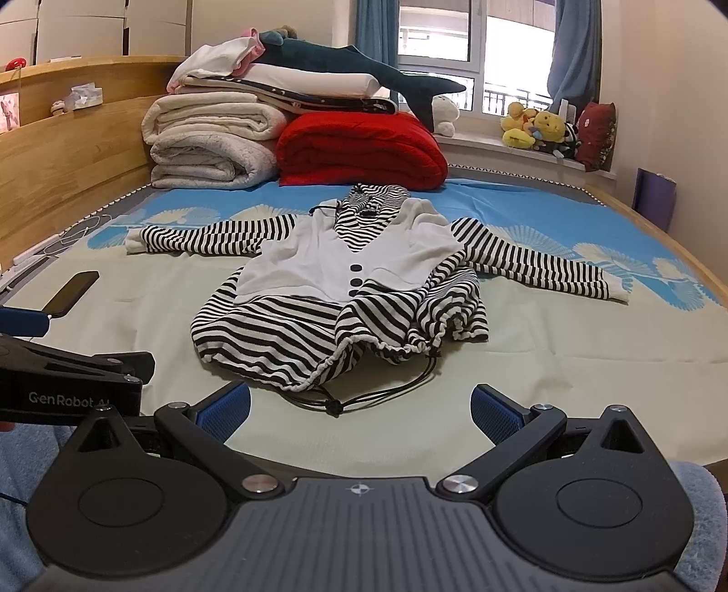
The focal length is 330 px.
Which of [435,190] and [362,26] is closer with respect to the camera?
[435,190]

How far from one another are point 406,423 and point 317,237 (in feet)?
1.553

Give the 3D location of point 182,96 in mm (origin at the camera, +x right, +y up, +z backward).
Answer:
(-692, 820, -1035)

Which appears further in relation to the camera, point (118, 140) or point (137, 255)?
point (118, 140)

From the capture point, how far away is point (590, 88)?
1.479m

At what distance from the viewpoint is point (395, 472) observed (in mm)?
281

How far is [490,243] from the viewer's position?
64.7 cm

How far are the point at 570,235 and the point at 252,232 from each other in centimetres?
85.8

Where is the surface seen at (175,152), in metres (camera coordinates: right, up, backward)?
(-0.719, 0.602, -1.115)

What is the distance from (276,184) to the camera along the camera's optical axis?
3.831ft

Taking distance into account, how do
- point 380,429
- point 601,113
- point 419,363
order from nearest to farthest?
point 380,429, point 419,363, point 601,113

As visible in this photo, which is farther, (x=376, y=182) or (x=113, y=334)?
(x=376, y=182)

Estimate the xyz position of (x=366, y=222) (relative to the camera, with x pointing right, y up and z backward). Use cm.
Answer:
(1.7, 17.9, -72.8)

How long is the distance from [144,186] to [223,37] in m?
0.949

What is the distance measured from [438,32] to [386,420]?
2.610 meters

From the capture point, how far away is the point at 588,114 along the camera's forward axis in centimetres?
129.4

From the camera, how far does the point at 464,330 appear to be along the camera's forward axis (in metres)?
0.442

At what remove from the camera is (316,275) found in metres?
0.563

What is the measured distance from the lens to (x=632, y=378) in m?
0.367

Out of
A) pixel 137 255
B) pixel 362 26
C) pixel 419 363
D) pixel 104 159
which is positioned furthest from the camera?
pixel 362 26

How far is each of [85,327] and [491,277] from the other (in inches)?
28.37

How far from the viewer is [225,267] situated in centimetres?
61.8

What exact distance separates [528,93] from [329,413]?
8.420ft
